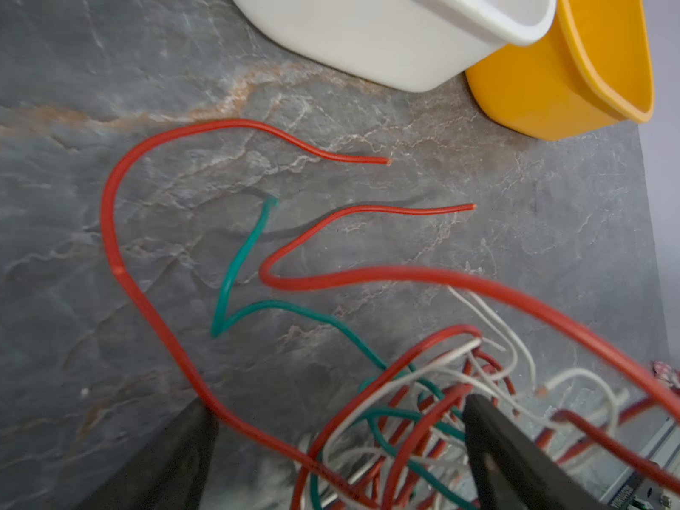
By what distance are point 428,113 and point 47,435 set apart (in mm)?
220

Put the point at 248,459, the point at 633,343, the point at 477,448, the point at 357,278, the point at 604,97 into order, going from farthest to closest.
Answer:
the point at 633,343 → the point at 604,97 → the point at 357,278 → the point at 248,459 → the point at 477,448

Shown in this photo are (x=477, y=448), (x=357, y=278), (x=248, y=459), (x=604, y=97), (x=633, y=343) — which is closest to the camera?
(x=477, y=448)

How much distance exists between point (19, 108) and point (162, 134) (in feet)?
0.123

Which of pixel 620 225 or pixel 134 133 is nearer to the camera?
pixel 134 133

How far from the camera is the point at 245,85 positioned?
122 mm

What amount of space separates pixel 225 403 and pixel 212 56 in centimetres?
12.9

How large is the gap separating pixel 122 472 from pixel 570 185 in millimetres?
375

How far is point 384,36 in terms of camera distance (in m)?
0.116

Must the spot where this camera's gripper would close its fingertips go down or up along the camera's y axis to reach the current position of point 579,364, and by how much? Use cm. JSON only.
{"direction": "down", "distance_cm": 4.2}

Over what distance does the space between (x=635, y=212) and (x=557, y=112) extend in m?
0.332

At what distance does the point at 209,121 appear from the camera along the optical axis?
113mm

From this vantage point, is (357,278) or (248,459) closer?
(248,459)

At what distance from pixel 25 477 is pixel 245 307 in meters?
0.072

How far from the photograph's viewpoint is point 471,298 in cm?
19.1

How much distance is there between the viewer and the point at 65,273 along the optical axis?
0.284 ft

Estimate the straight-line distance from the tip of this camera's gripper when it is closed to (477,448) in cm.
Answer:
4.5

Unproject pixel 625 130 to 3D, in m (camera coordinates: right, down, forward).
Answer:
(0.400, -0.164, 0.410)

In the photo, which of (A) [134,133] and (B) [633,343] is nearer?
(A) [134,133]

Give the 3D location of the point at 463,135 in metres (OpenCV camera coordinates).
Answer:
(0.086, -0.079, 0.203)

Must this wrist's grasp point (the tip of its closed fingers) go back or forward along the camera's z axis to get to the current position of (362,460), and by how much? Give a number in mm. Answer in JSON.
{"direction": "forward", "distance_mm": 37}

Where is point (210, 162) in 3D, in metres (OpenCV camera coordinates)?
(-0.051, -0.034, 0.112)

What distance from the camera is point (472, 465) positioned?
91mm

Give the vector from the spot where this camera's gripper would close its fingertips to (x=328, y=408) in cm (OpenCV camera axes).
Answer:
(-0.2, 1.5, 3.5)

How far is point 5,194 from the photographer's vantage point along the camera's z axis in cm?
8.1

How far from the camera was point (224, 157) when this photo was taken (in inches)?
4.52

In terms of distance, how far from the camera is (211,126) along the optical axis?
4.42 inches
